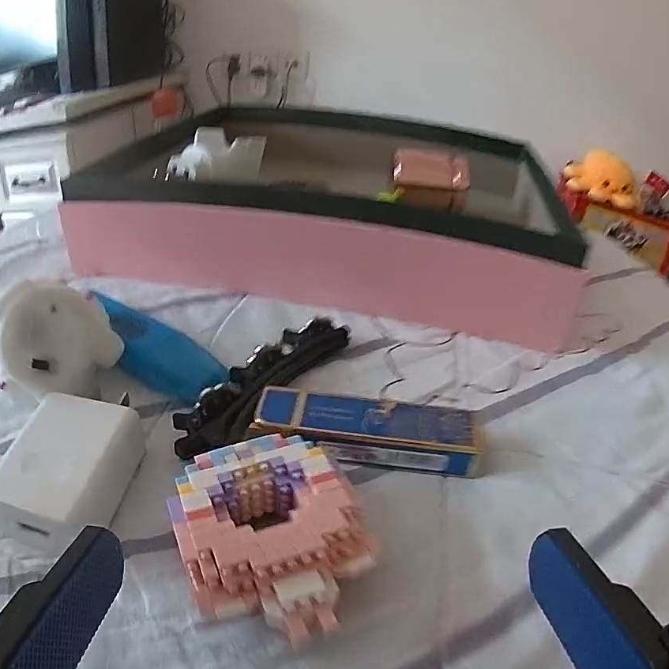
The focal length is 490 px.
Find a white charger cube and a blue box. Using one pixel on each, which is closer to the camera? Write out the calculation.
White charger cube: pixel (65, 472), depth ~ 13.0 cm
Blue box: pixel (381, 433), depth ~ 16.1 cm
Compare the depths: 13.0 < 16.1
Closer to the camera: white charger cube
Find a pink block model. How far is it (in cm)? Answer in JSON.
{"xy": [272, 543], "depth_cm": 11.7}
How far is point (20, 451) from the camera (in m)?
0.134
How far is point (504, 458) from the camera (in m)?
0.168
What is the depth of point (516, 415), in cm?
18.6
